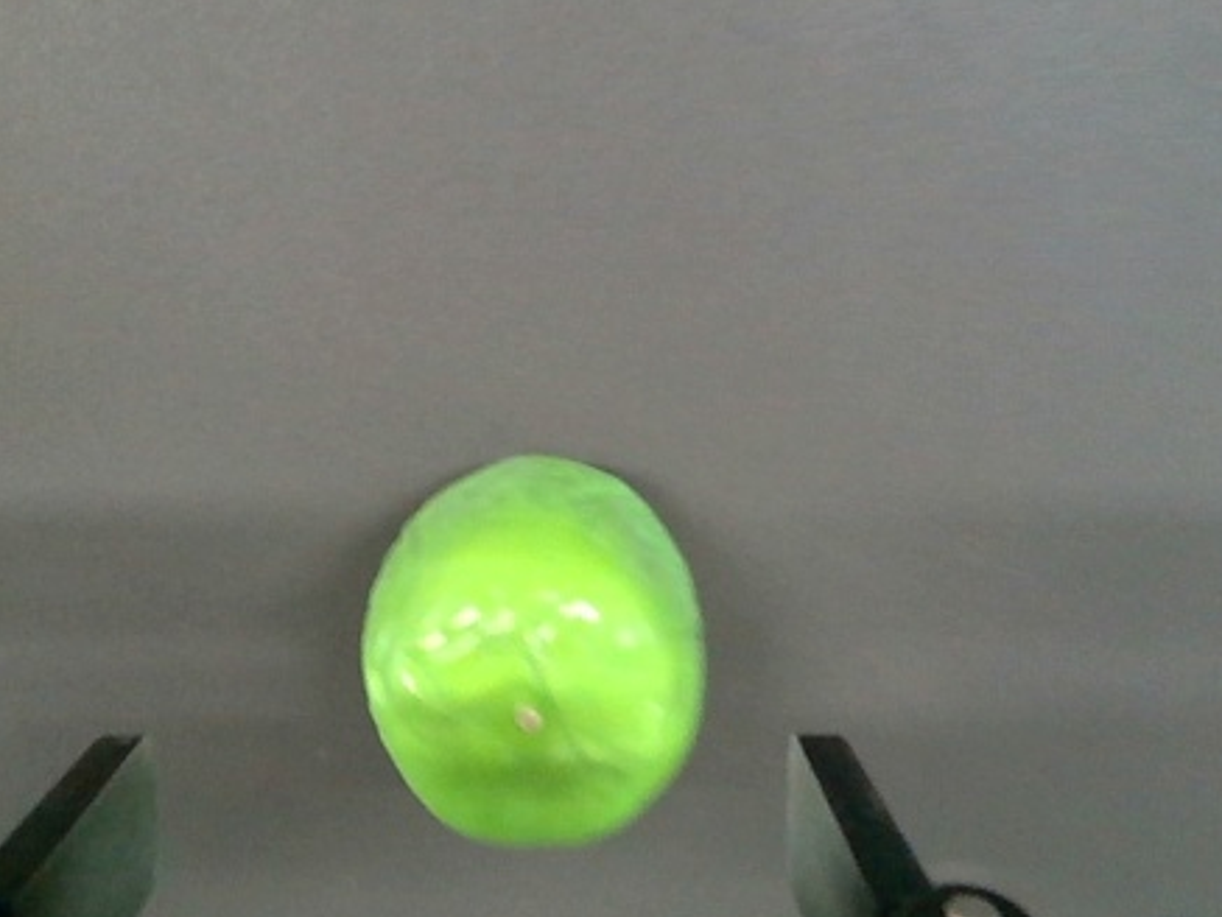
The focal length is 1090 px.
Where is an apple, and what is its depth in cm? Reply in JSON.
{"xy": [535, 650], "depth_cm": 20.5}
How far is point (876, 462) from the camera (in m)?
0.264
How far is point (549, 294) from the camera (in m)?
0.258
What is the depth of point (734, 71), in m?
0.248
